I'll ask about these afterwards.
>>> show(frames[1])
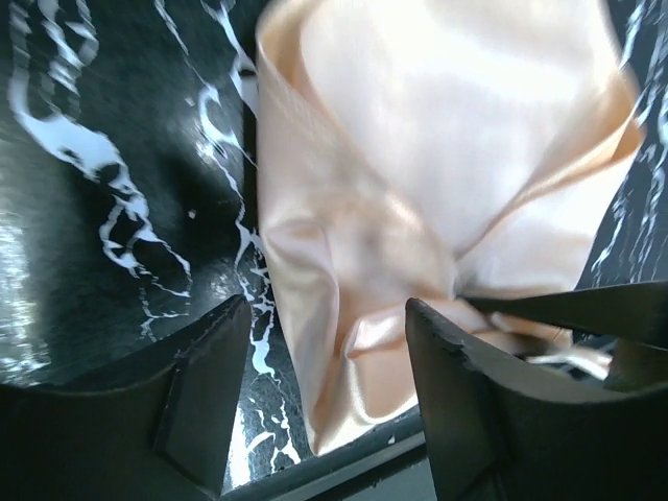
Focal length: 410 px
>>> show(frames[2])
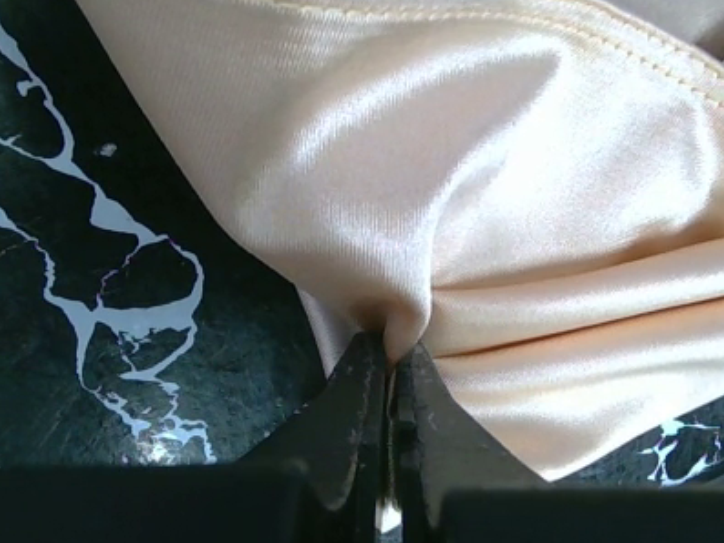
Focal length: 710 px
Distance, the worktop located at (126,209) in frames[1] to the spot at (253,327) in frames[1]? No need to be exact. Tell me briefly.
roughly 7 centimeters
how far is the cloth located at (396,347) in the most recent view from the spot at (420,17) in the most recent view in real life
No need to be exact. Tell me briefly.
Roughly 6 centimeters in a straight line.
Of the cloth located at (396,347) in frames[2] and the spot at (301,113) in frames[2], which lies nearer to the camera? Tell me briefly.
The spot at (301,113) in frames[2] is nearer the lens.
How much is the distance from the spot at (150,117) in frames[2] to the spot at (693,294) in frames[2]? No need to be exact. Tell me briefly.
About 12 centimeters, straight-line.
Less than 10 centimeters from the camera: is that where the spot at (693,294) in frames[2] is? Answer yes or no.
No.
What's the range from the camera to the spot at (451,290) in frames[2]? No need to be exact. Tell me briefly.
Depth: 14 centimeters.
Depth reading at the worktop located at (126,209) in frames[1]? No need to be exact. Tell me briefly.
About 15 centimeters.
